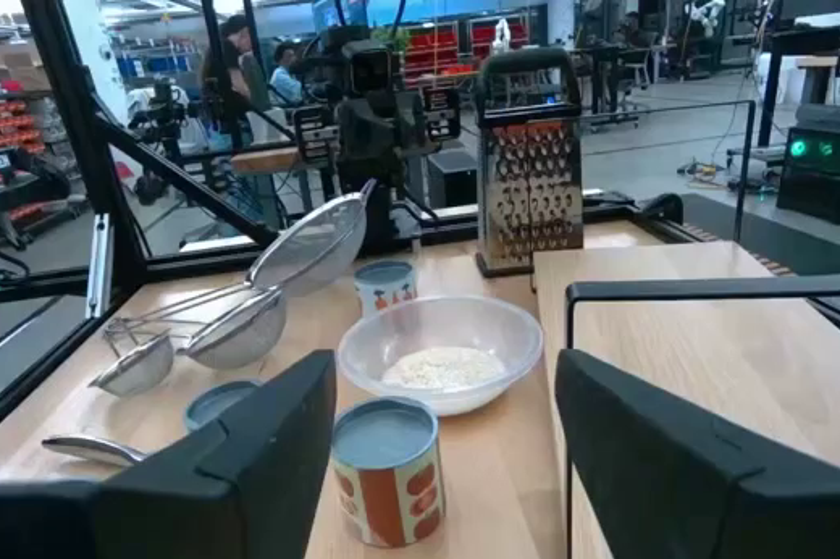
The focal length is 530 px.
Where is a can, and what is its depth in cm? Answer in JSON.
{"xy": [385, 428], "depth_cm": 30.3}
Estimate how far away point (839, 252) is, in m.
2.765
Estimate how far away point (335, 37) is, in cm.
58.5
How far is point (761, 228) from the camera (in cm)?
318.9
